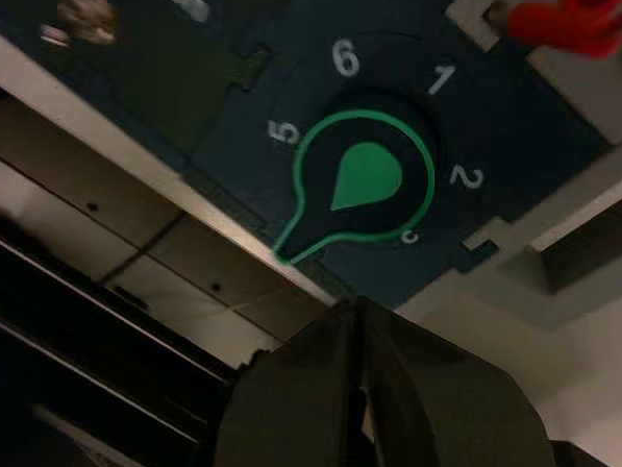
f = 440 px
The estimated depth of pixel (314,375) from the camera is 85 millimeters.
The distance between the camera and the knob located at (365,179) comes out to 127 millimeters.
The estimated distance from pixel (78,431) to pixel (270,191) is 233 millimeters.
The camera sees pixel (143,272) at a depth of 448 millimeters.
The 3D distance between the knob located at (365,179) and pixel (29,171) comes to 421 millimeters.
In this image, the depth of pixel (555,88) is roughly 118 millimeters.
